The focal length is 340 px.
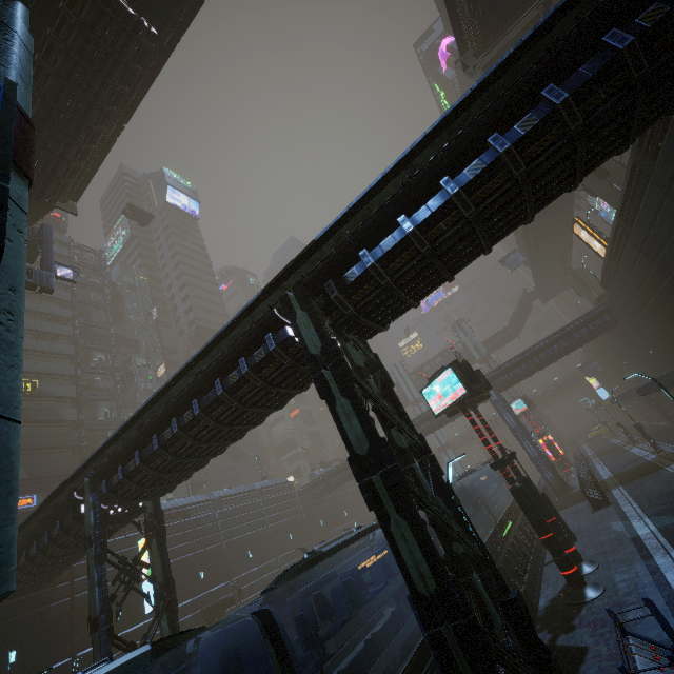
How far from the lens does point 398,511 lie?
7445mm

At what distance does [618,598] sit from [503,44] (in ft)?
99.2

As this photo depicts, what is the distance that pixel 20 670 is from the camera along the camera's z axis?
1903 centimetres

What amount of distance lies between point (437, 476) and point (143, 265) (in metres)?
76.1

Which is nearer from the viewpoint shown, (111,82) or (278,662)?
(278,662)

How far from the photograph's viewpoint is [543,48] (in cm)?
749

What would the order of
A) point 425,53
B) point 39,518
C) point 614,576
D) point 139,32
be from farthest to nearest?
point 425,53 > point 39,518 > point 139,32 > point 614,576

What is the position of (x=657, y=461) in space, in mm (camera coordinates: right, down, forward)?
(23700, 9223, 24906)

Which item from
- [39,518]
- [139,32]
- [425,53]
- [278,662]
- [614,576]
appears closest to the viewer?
[278,662]

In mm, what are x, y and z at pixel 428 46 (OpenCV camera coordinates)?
(19631, -62526, 72625)

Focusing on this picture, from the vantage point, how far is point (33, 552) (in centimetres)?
1712

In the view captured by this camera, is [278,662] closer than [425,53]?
Yes

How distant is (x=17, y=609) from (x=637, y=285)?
4374cm

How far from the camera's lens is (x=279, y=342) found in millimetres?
10500

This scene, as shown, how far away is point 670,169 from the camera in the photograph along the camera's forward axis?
13086mm

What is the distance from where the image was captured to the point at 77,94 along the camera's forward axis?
16.9 metres

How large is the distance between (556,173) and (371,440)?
8.04 meters

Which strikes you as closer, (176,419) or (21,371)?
(21,371)

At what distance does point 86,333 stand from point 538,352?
58413 mm

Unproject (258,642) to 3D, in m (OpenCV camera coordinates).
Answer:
(-1.51, 5.90, 6.50)

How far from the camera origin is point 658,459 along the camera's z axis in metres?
25.3

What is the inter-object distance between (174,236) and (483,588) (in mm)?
80153

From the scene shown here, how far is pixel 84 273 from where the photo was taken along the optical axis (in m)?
54.5
